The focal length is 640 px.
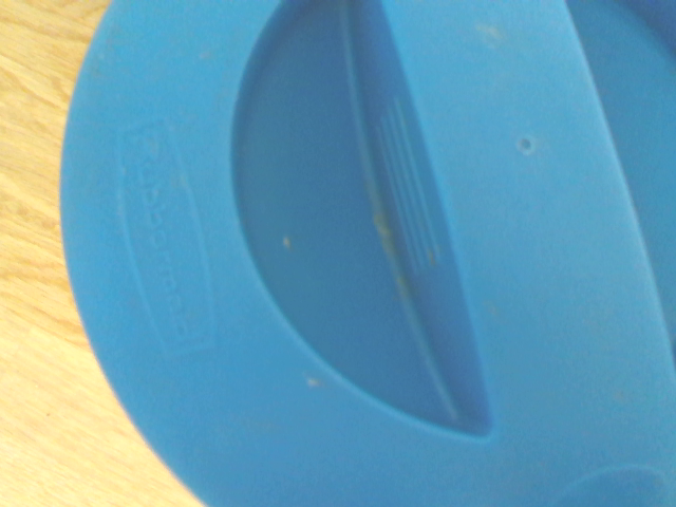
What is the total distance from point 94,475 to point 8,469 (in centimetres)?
4.0

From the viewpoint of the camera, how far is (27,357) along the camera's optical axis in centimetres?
31.9

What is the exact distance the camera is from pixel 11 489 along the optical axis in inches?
12.16

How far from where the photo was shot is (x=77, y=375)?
32.0 centimetres

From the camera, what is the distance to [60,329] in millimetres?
322

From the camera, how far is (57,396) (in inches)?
12.49

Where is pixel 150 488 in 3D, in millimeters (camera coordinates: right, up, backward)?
(-92, -118, -315)

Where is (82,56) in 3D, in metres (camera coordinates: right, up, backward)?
(-0.137, 0.102, -0.345)

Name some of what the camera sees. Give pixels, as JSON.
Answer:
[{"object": "solid blue lid", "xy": [549, 265]}]

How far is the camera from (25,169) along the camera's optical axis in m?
0.333

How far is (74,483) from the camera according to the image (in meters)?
0.312

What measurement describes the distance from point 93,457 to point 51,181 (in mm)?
141

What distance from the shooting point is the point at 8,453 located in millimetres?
311

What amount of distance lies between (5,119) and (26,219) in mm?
54
